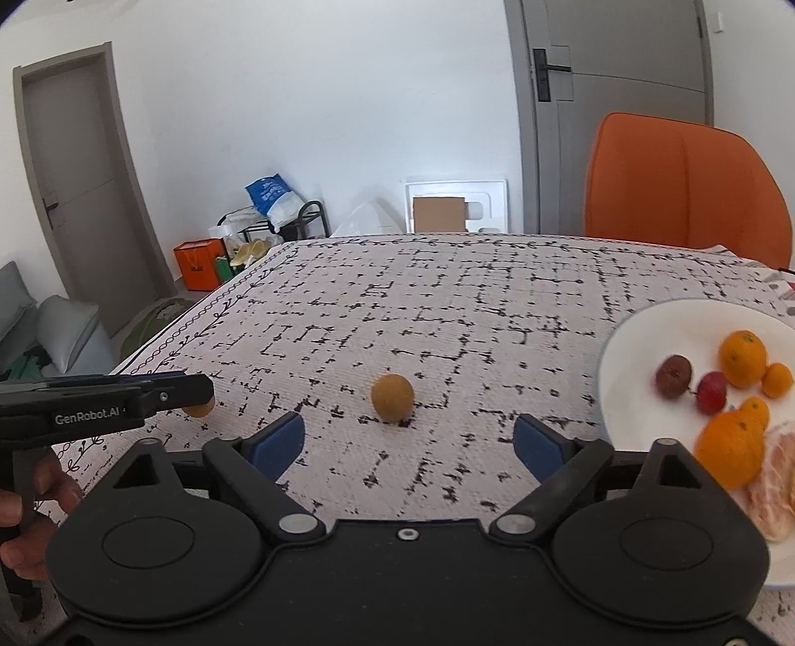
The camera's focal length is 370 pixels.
- how wide is the brown fruit located at (x=390, y=393), more than 0.011 meters? Answer yes or no.
- Yes
- Measure the dark reddish-brown fruit located at (x=672, y=380) to the brown fruit located at (x=390, y=393), straight line. (Unit: meters)
- About 0.165 meters
- Give me the depth of the brown fruit located at (x=390, y=393). (Unit: meters)
- About 0.209 meters
